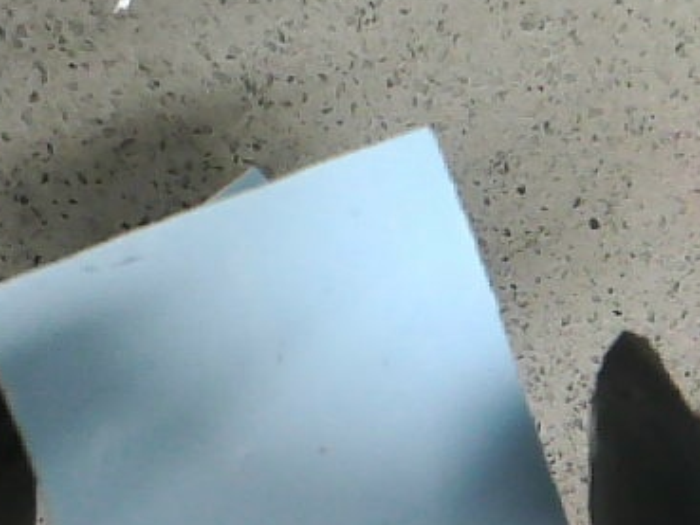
(1) Is point (238, 201) nearer to the point the photo was taken from than point (116, 199)? True or false?
Solution: True.
(2) Tell me the distance between point (241, 175) and the top block at (270, 442).
Solution: Approximately 12.7 centimetres.
(3) Work out how far point (332, 307) is from the camera's viewpoint.
Solution: I'd say 11.4 centimetres.
(4) How far off is the top block at (270, 442) from whoever took this picture?
Solution: About 11.2 centimetres.
(5) I'd like to know which is nearer the camera: point (323, 446) or point (351, 114).
Solution: The closer one is point (323, 446).
(6) At what distance from the camera does point (441, 116) appear?
Solution: Roughly 24.6 centimetres from the viewpoint.
(7) Where along the depth axis is point (241, 175), counting from the camera?
Solution: The depth is 23.0 centimetres.
(8) How far from point (332, 307) is point (116, 199)?
Solution: Around 12.3 centimetres, point to point.
